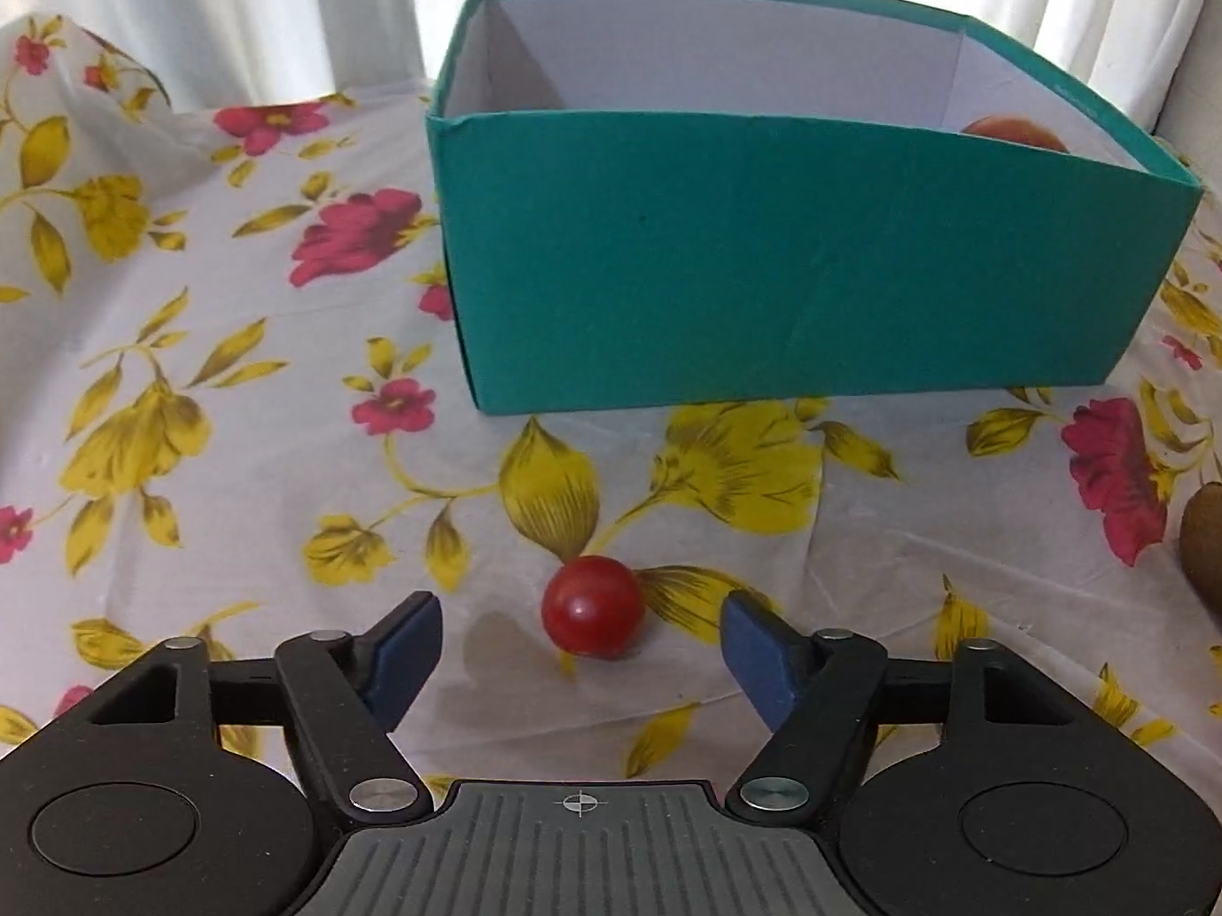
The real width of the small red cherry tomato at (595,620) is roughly 3 centimeters.
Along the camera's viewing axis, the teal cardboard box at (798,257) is 18 centimeters out.
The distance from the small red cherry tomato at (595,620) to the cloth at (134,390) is 23 centimeters.
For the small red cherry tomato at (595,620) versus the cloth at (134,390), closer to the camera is the small red cherry tomato.
